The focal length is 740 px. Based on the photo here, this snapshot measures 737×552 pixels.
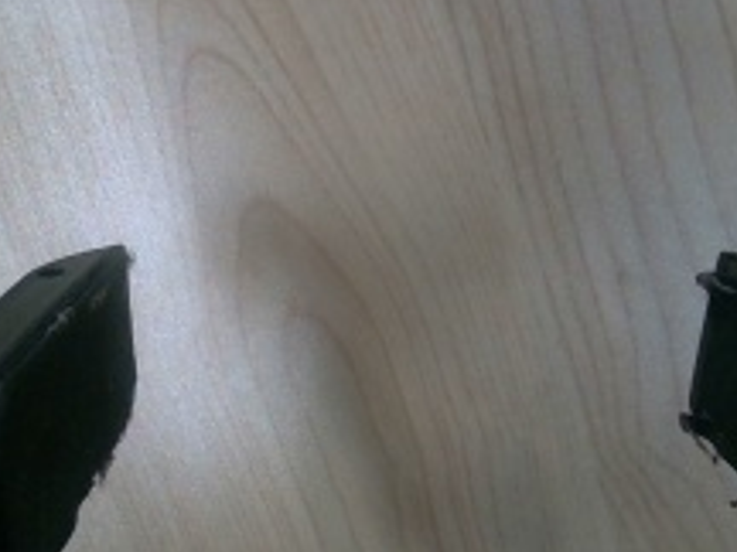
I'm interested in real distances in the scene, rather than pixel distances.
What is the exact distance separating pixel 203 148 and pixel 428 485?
7.9 centimetres

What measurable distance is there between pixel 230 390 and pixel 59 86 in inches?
2.58

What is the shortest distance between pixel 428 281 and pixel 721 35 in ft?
0.23

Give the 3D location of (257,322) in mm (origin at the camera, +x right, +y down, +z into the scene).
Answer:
(-21, 9, 142)

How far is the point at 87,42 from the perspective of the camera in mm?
133

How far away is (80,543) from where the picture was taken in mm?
147

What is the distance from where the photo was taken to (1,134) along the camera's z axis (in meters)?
0.14

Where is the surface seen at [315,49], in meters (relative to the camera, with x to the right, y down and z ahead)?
(-0.010, -0.042, 0.135)

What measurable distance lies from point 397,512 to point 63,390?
0.09m

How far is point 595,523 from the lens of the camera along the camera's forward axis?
0.15 m

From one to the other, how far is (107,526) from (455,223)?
0.298 ft

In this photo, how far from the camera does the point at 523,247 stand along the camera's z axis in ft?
0.47

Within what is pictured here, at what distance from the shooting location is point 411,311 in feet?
0.47

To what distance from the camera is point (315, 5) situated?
134 mm

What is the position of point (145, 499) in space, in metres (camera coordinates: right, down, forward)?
(-0.044, 0.044, 0.146)

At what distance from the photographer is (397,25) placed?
5.32 inches

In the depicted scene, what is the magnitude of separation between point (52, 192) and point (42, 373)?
2.93 inches

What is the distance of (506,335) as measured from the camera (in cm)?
14.4
